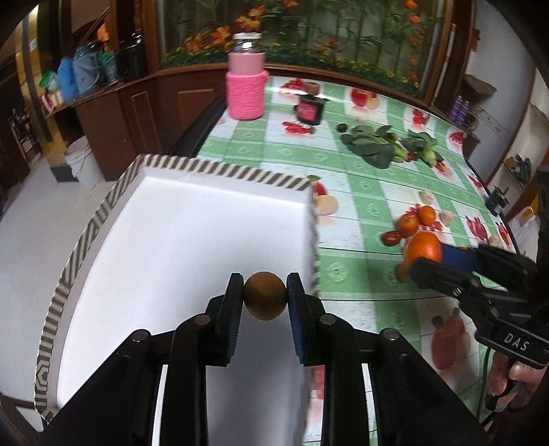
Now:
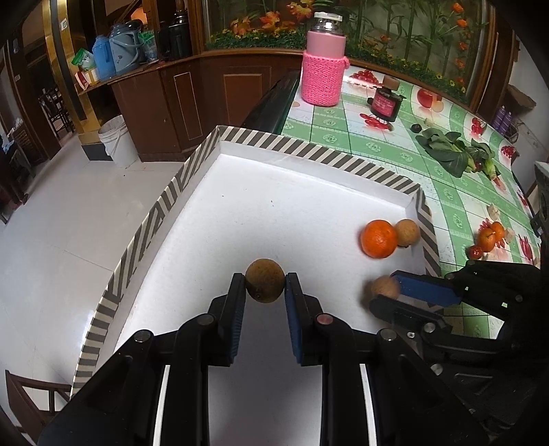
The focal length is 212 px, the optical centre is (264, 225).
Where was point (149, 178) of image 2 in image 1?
hidden
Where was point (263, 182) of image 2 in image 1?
[172, 196]
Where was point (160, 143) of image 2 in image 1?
[122, 162]
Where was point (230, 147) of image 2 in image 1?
[150, 171]
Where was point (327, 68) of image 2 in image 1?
[246, 85]
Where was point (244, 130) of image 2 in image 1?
[157, 157]
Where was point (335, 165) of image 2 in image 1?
[228, 175]
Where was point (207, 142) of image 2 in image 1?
[130, 169]
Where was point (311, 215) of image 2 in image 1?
[206, 219]
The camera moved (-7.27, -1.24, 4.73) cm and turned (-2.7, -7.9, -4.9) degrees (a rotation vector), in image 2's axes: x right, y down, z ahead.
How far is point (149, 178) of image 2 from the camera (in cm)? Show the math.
In image 1: hidden, so can't triangulate
Depth by eye ≈ 133.0 cm
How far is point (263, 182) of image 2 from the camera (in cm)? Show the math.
In image 1: (172, 196)
Lens distortion: too large to triangulate
Depth by eye ≈ 20.3 cm
